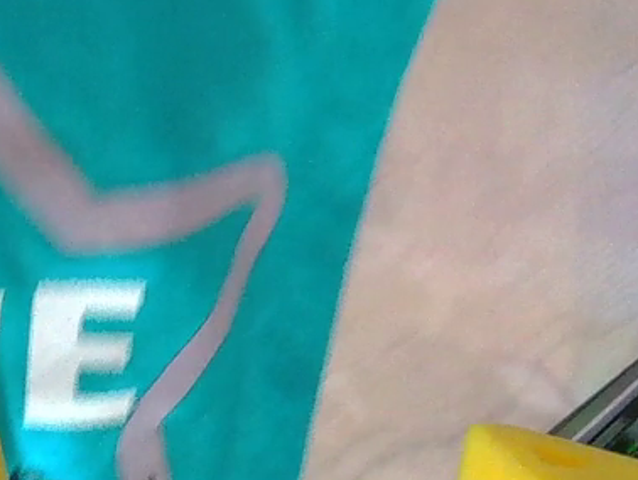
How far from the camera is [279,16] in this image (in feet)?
0.617

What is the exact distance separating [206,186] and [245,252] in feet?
0.082

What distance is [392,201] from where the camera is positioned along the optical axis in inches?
9.68

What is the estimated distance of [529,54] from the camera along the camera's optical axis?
0.300 metres

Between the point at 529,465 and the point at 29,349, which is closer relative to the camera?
the point at 529,465

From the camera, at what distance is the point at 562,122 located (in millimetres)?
330

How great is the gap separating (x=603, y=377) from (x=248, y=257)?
290 mm

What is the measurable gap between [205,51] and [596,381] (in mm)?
327

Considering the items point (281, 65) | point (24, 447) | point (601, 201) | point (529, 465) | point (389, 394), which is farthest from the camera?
point (601, 201)

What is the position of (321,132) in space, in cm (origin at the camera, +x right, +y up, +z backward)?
(0.0, 3.4, -20.8)

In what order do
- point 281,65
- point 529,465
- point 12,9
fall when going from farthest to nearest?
1. point 281,65
2. point 12,9
3. point 529,465

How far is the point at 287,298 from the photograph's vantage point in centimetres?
21.2

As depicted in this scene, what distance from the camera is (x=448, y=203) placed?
0.890ft

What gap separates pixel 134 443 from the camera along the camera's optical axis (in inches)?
7.03

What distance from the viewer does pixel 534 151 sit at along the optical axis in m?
0.315

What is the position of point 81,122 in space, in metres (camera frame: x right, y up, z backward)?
(-0.056, 0.028, -0.149)

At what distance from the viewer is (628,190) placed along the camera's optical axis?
0.398m

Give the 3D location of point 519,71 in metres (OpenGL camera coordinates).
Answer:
(0.085, 0.072, -0.295)

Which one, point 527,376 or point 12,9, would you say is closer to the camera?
point 12,9

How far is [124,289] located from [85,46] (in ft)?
0.204

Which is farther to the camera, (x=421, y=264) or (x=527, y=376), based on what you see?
(x=527, y=376)

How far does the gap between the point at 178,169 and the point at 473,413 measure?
197mm

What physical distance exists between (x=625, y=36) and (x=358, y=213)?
0.722 ft
